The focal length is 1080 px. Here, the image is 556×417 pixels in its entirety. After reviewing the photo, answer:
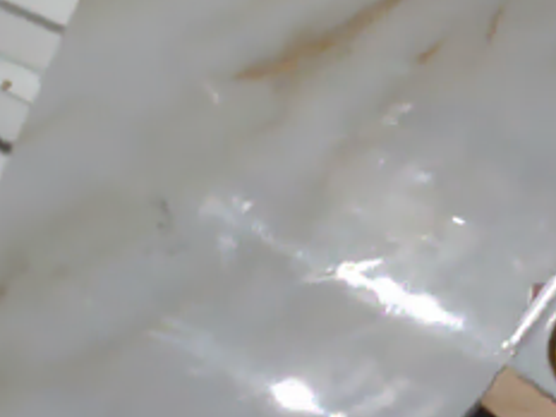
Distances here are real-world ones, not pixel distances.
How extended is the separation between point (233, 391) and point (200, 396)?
12 mm

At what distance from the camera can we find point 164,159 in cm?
38.3

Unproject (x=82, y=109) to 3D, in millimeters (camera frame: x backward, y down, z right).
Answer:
(-391, -34, -67)

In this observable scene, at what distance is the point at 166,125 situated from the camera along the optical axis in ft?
1.259

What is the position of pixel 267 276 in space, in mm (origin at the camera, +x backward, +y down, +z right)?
(-371, 23, -4)

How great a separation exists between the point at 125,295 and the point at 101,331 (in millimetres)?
15

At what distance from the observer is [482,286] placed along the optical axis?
355 mm

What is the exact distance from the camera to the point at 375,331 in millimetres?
361

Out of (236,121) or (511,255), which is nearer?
(511,255)

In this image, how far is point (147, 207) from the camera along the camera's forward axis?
1.254 ft

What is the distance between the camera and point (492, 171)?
35.8 centimetres

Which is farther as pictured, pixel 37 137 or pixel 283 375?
pixel 37 137

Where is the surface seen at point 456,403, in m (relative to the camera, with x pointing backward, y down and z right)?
(-0.353, 0.065, 0.059)

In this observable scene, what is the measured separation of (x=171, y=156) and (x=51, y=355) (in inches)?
3.16

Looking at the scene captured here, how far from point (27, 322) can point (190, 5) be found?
0.123 m

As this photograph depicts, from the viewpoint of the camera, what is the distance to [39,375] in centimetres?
38.4

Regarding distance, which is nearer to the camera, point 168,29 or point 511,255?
point 511,255

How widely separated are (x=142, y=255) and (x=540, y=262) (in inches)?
5.36

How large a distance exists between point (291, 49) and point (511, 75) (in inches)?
2.99

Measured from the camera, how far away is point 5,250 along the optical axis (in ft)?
1.286

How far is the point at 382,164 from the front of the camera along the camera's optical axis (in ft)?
1.200
